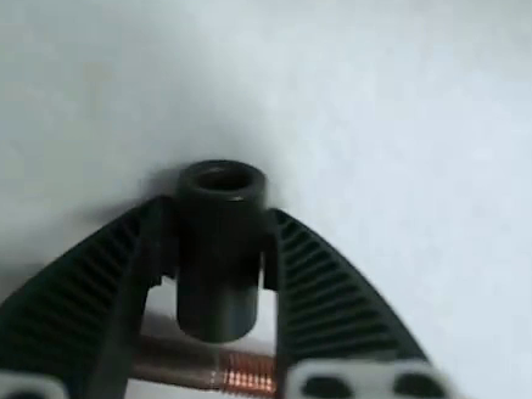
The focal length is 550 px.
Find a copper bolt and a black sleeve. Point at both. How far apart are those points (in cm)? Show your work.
Copper bolt: pixel (213, 369), depth ≈ 13.8 cm
Black sleeve: pixel (220, 251), depth ≈ 11.8 cm
Offset across the image ≈ 3.3 cm
Depth offset = 13.8 − 11.8 = 2.0 cm
Total distance = √(offset across the image² + depth offset²) = √(3.3² + 2.0²) = 3.9 cm
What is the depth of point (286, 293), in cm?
9.7
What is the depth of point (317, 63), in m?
0.13
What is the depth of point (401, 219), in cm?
14.1
